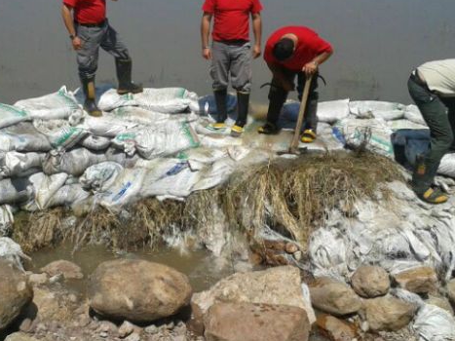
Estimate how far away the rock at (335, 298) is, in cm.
324.8
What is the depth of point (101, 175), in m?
4.023
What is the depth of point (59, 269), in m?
3.486
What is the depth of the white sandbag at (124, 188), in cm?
393.9
